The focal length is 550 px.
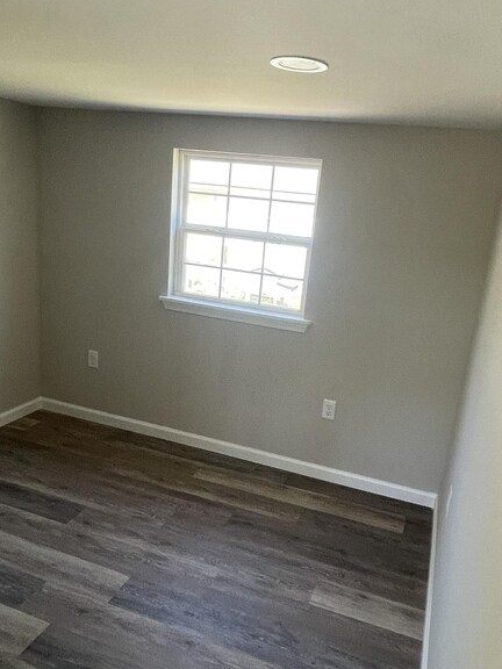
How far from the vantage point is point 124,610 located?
227 cm

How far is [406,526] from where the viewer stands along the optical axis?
2996 millimetres

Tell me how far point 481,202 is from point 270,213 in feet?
3.76

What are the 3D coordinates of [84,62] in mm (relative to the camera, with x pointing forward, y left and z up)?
(1901, 555, 905)

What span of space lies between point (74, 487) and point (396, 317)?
80.4 inches

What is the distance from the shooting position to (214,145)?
322cm

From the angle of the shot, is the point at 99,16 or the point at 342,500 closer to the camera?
the point at 99,16

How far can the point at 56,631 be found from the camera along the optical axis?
2.13 meters

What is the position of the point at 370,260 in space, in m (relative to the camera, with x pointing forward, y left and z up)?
(3.04, -0.65, 0.40)

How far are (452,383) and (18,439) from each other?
2.71 m

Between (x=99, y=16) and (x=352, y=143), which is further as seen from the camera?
(x=352, y=143)

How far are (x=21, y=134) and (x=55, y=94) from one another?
782mm

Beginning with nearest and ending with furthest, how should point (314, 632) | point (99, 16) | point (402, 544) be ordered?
point (99, 16), point (314, 632), point (402, 544)

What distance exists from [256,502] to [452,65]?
2.40m

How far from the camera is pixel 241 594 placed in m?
2.41

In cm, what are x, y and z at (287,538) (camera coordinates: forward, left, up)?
(283, -19, -106)

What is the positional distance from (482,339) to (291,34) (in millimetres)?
1373

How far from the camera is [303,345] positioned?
3296 millimetres

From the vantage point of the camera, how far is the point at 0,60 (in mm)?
2072

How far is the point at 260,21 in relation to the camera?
1.25 meters

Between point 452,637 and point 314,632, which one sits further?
point 314,632

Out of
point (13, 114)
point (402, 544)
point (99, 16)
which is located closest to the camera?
point (99, 16)

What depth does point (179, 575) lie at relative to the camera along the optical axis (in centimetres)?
250
